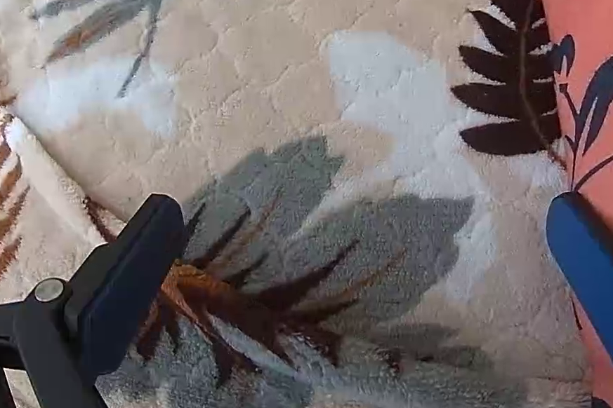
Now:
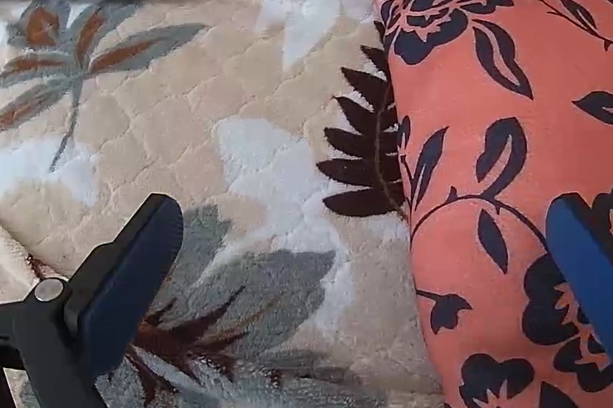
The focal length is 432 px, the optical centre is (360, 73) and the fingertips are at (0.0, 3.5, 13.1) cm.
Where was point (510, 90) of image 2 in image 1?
out of view
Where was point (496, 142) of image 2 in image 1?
out of view
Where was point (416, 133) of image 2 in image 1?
[583, 57]
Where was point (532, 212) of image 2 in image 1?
out of view
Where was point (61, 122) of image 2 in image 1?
[135, 41]
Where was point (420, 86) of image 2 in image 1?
[583, 0]
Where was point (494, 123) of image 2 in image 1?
out of view
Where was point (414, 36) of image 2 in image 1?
out of view
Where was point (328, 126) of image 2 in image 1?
[464, 44]
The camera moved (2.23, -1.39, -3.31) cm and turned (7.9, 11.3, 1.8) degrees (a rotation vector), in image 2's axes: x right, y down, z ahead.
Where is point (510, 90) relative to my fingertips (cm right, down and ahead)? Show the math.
Same point in image 1: out of view, so can't triangulate
Depth ≈ 14.6 cm
Right of the camera ≈ 5.3 cm
Down from the camera ≈ 0.6 cm
Offset = (right, down, depth) − fingertips = (5.3, 0.6, 14.6) − (0.0, 3.5, 13.1) = (5.3, -2.9, 1.5) cm
Between the fingers? no
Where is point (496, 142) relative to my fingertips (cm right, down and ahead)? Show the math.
Same point in image 1: out of view, so can't triangulate
Depth ≈ 13.6 cm
Right of the camera ≈ 4.5 cm
Down from the camera ≈ 2.3 cm
Offset = (right, down, depth) − fingertips = (4.5, 2.3, 13.6) − (0.0, 3.5, 13.1) = (4.5, -1.2, 0.5) cm
Between the fingers? maybe
